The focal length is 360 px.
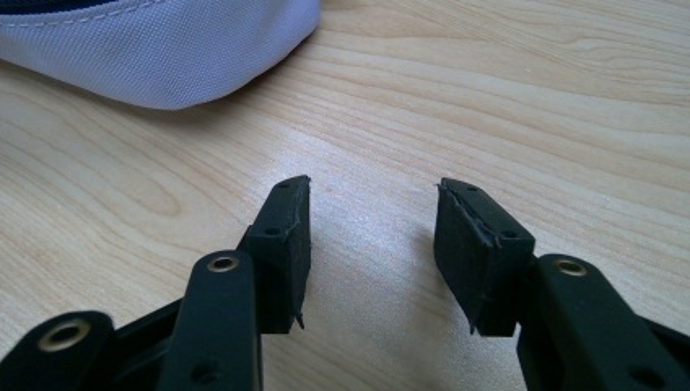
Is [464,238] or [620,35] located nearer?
[464,238]

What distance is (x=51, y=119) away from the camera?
13.5cm

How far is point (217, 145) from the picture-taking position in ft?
0.422

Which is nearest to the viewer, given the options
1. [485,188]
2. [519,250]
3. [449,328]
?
[519,250]

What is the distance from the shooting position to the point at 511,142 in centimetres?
13.0

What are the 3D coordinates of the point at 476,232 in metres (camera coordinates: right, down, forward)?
(0.027, 0.008, 0.072)

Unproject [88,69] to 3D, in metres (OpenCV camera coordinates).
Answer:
(-0.074, -0.036, 0.101)

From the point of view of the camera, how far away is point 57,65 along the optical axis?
0.102 metres

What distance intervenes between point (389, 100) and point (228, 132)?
0.063 meters

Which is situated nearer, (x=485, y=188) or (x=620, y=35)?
(x=485, y=188)

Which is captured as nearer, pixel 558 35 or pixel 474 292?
pixel 474 292

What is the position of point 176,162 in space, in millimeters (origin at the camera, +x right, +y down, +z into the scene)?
(-60, -12, 125)

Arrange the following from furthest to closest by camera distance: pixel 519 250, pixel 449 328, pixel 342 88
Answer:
1. pixel 342 88
2. pixel 449 328
3. pixel 519 250

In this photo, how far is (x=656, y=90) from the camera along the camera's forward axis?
5.69 inches

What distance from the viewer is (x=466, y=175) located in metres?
0.123

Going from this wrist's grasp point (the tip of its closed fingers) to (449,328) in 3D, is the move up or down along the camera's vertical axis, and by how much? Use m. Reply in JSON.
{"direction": "down", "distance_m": 0.030}

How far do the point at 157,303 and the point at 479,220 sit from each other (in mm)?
90

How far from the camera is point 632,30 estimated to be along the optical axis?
0.164 m

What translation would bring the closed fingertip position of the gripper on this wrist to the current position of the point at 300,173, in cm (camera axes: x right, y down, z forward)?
(-2.4, -1.4, 1.1)

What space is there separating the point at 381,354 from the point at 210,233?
0.063 metres

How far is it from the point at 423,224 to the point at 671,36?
15.6 cm

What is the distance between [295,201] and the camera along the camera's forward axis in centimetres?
8.3

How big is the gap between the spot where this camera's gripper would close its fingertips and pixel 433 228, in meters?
0.020

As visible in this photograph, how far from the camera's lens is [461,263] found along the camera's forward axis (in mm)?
79

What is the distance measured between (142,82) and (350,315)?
92 millimetres

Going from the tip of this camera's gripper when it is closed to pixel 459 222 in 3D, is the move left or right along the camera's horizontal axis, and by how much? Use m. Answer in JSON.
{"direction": "right", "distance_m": 0.017}

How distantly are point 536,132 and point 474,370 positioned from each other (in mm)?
89
